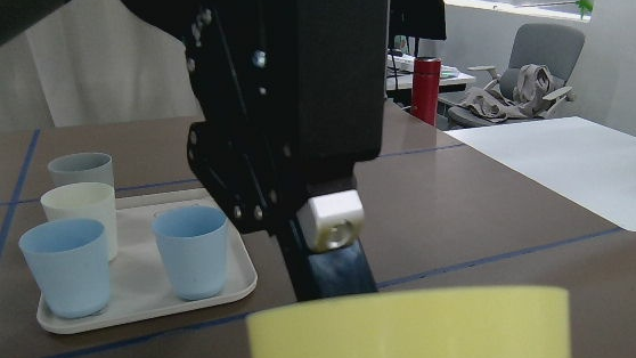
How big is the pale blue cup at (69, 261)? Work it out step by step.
Actual span ≈ 10.3 cm
Endpoints: (56, 220), (87, 314)
Span in the image = √((87 − 56)² + (314 − 220)²) = 99 px
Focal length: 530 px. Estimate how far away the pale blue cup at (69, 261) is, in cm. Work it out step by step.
Depth = focal length × actual span / span in the image = 530 × 10.3 / 99 = 55.1 cm
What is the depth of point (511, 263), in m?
0.66
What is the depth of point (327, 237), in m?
0.26
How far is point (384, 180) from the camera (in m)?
0.89
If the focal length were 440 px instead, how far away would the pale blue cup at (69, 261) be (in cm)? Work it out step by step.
Depth = focal length × actual span / span in the image = 440 × 10.3 / 99 = 45.8 cm
